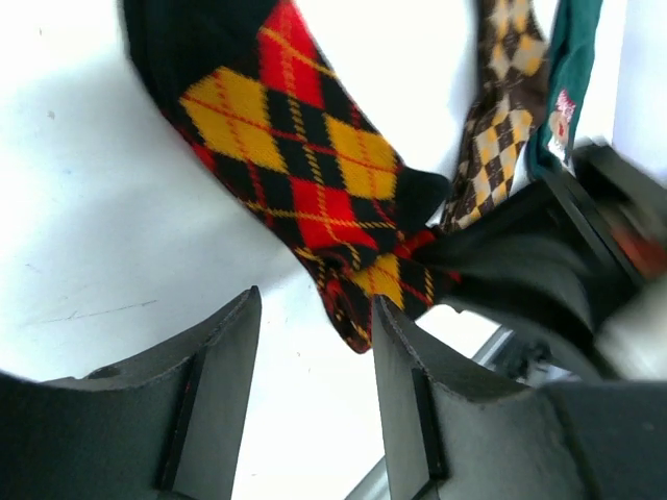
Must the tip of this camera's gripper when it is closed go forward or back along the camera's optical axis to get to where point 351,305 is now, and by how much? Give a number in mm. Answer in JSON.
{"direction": "forward", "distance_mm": 45}

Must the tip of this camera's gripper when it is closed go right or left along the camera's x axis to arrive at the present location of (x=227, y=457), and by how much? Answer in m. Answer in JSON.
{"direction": "left", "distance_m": 0.021}

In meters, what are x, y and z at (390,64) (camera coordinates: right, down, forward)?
(0.031, -0.102, 0.219)

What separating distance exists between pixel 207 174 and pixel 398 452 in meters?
0.12

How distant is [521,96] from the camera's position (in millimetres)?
307

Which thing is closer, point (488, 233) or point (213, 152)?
point (213, 152)

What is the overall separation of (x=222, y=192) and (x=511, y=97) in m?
0.24

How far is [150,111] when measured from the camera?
14.0 cm

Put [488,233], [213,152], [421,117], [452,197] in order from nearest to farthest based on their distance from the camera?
1. [213,152]
2. [488,233]
3. [421,117]
4. [452,197]

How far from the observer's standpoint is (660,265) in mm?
120

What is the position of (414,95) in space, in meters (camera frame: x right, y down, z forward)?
(0.048, -0.092, 0.238)

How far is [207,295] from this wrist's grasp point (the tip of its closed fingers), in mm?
50

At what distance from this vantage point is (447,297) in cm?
21.2

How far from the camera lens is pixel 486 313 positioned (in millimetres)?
195

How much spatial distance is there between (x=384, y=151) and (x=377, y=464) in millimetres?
216

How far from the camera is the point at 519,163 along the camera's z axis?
13.78 inches

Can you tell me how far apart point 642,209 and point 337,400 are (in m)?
0.18

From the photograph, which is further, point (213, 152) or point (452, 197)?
point (452, 197)

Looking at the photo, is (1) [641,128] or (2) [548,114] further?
(1) [641,128]

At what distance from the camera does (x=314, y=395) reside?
0.748 ft

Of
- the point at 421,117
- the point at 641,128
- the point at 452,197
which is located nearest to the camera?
the point at 421,117

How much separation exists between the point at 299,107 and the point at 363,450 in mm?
220

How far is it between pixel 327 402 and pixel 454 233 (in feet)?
0.40

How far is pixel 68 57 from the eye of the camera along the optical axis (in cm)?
12.1

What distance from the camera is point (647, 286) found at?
0.12 meters

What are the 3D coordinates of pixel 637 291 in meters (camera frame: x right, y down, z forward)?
(0.092, 0.012, 0.122)

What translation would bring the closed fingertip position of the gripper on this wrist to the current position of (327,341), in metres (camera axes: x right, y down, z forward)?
(0.004, 0.031, 0.077)
